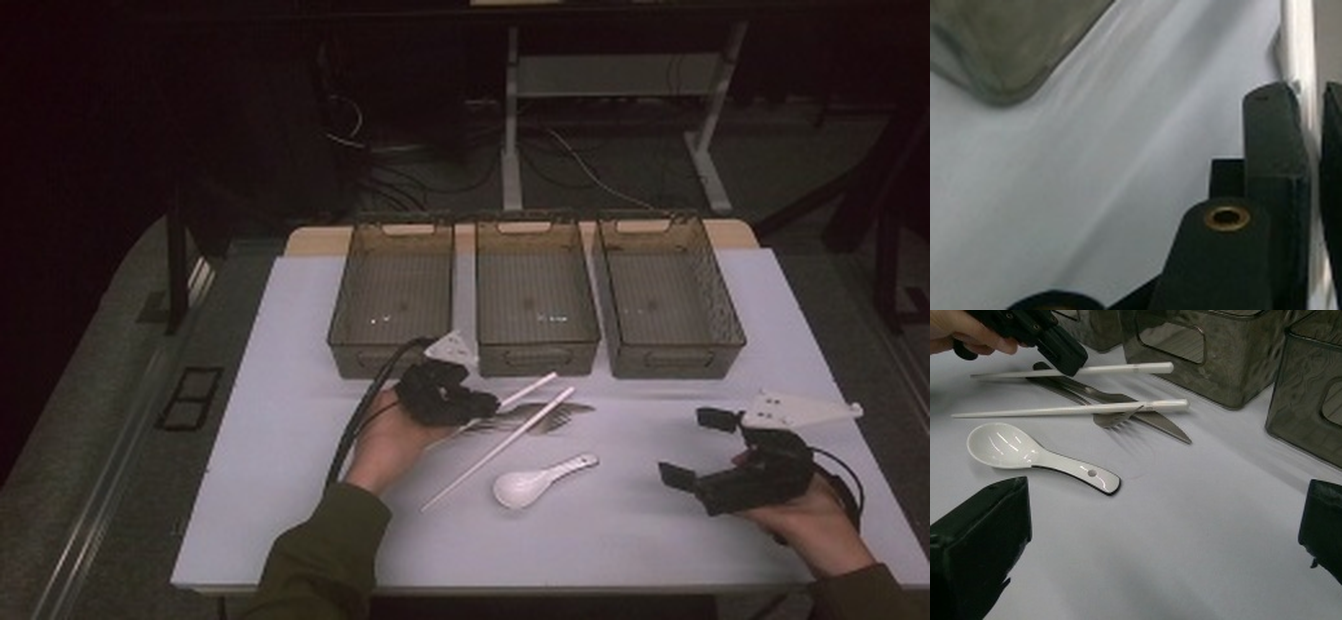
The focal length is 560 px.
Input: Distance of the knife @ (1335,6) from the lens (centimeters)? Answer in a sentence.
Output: Looking through the camera, the knife @ (1335,6) is about 14.7 centimetres away.
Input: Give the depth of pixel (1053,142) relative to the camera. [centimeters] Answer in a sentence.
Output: Seen from the camera, pixel (1053,142) lies at a depth of 14.0 centimetres.
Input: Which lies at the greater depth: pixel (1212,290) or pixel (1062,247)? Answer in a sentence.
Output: From the camera's viewpoint, the farther of pixel (1212,290) and pixel (1062,247) is pixel (1062,247).
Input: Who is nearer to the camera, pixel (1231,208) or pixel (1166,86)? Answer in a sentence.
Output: Of pixel (1231,208) and pixel (1166,86), the camera is closer to pixel (1231,208).
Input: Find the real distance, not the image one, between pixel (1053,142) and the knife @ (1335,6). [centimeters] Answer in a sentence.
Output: The 3D distance between pixel (1053,142) and the knife @ (1335,6) comes to 8.4 centimetres.
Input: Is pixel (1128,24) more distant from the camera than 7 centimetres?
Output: Yes
